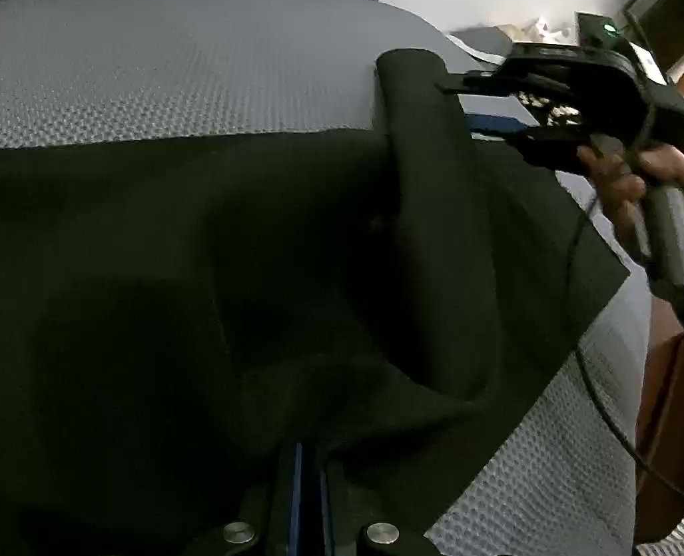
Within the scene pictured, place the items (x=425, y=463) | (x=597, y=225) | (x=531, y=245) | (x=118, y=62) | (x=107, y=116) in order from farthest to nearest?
(x=597, y=225) → (x=531, y=245) → (x=118, y=62) → (x=107, y=116) → (x=425, y=463)

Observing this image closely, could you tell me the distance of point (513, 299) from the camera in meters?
0.24

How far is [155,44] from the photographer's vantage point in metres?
0.24

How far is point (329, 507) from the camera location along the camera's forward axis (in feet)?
0.28

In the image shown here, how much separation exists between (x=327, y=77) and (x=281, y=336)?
24.1 centimetres

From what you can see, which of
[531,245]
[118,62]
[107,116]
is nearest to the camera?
[107,116]

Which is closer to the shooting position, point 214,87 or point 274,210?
point 274,210

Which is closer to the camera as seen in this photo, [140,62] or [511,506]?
[511,506]

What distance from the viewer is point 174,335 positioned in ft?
0.40

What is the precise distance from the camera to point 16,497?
0.08 meters

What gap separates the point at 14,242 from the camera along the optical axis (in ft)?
0.41

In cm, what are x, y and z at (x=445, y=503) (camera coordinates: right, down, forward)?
(4.4, 8.9, 14.4)

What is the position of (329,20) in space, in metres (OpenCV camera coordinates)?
(-0.007, -0.297, 0.404)

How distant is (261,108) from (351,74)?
0.13 meters

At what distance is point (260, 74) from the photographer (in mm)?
267

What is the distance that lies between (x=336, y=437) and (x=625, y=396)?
26.5cm

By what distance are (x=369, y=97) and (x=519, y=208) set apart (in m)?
0.15

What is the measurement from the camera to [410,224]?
0.18m

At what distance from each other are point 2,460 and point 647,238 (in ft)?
1.02

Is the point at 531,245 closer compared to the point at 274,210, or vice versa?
the point at 274,210

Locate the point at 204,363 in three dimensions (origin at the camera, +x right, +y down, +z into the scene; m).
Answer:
(-0.044, 0.027, 0.123)

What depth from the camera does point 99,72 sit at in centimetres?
20.5

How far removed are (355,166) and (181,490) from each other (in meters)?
0.15
